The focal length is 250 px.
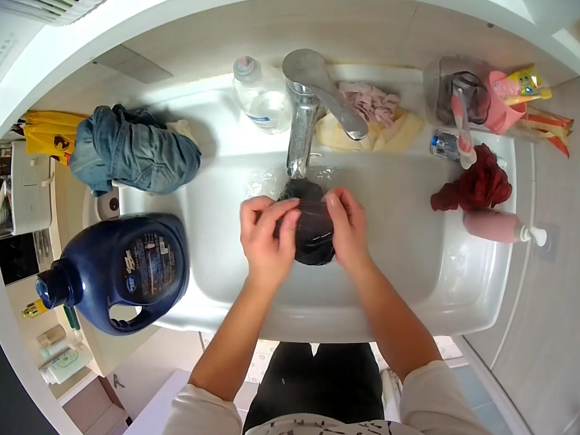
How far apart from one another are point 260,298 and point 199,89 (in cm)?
35.7

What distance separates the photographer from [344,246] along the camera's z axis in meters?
0.353

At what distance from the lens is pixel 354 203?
364 mm

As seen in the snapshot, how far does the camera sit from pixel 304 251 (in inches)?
16.49

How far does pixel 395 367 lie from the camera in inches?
13.66

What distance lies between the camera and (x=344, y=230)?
34.3 centimetres

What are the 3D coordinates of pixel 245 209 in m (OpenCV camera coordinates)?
(-0.062, -0.011, 0.341)

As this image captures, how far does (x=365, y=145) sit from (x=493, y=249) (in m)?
0.332

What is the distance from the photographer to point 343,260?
0.368 m

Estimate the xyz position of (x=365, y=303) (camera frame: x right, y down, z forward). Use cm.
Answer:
(12.5, 14.2, 38.0)

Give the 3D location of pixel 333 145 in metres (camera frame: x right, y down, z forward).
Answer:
(0.067, -0.112, 0.368)

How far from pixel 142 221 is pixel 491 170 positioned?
583 millimetres

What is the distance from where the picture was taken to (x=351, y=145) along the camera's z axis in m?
0.366

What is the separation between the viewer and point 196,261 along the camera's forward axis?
0.476 m

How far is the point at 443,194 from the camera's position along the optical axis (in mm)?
380

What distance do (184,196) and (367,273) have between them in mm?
365
